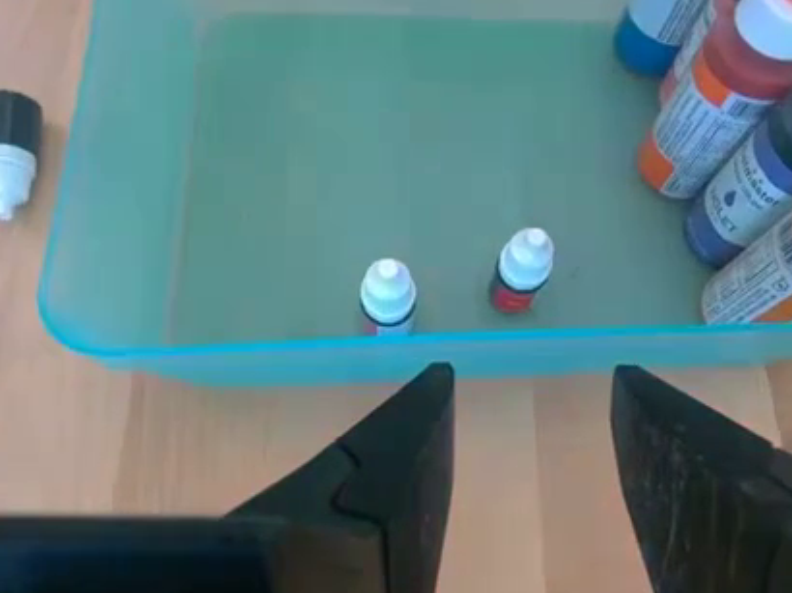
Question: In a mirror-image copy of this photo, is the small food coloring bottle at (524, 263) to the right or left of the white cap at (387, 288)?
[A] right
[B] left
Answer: [B] left

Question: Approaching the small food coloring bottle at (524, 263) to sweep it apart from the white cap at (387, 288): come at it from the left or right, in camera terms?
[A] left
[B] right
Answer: [A] left

